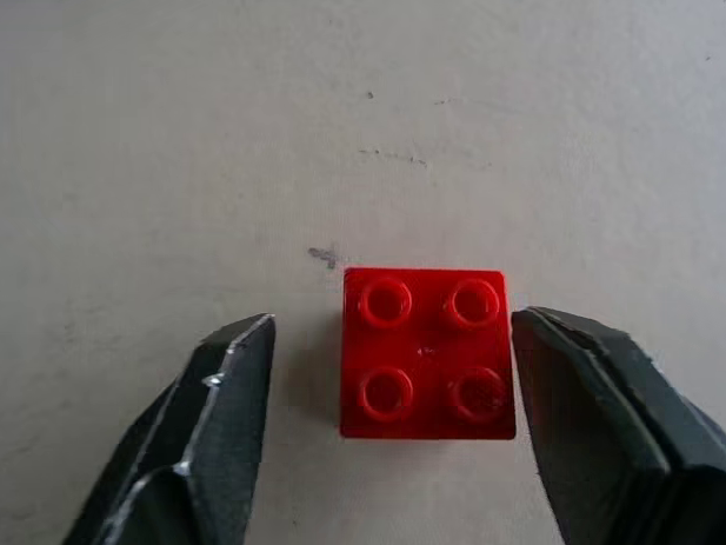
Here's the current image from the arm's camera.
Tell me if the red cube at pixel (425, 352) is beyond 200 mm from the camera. no
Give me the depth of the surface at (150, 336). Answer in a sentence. The range from the camera to the surface at (150, 336) is 113 mm.
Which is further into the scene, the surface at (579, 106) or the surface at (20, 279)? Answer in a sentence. Measured from the camera, the farther of the surface at (579, 106) and the surface at (20, 279) is the surface at (579, 106).
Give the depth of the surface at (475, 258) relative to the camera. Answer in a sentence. The distance from the camera to the surface at (475, 258) is 124 mm.
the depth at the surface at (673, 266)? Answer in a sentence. The picture puts the surface at (673, 266) at a depth of 128 mm.
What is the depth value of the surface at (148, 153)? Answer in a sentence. The distance between the camera and the surface at (148, 153) comes out to 129 mm.
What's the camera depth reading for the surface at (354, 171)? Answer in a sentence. The surface at (354, 171) has a depth from the camera of 131 mm.
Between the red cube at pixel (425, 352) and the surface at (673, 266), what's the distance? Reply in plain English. Straight-line distance, the red cube at pixel (425, 352) to the surface at (673, 266): 81 mm.
